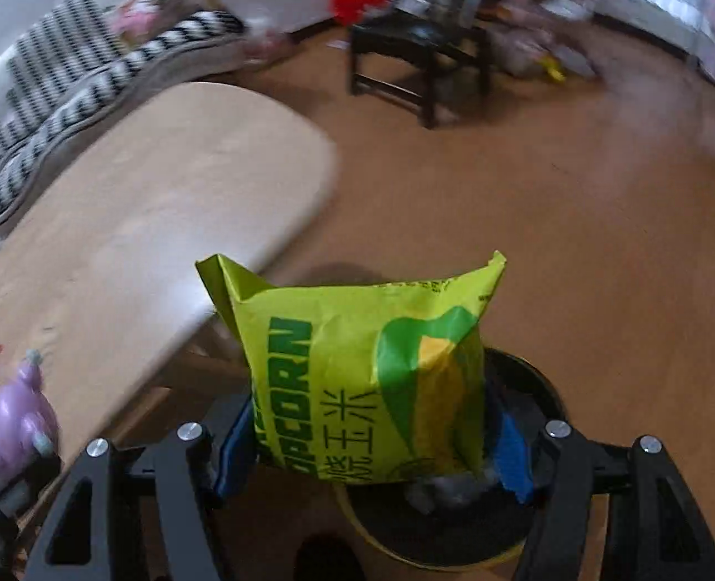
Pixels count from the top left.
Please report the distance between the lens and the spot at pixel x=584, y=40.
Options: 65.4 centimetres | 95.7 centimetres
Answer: 95.7 centimetres
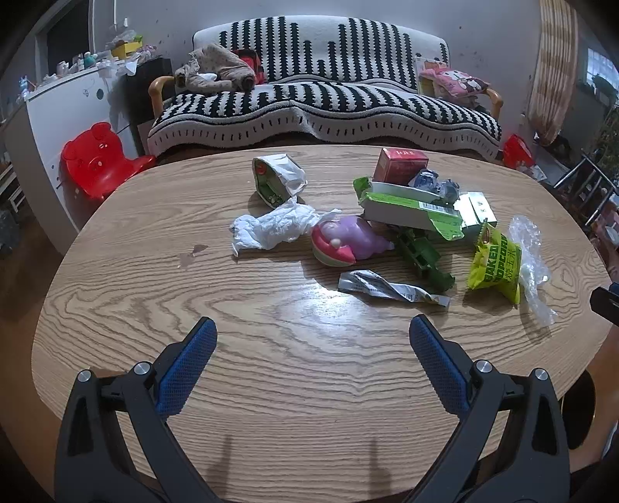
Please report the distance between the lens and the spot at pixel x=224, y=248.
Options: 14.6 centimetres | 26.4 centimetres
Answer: 26.4 centimetres
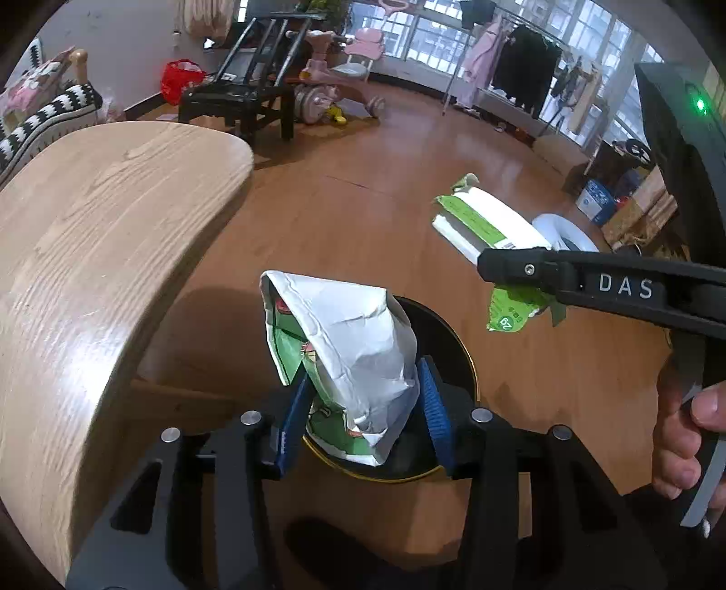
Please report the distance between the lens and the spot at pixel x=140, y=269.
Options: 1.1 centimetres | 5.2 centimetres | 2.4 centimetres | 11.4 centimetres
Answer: 11.4 centimetres
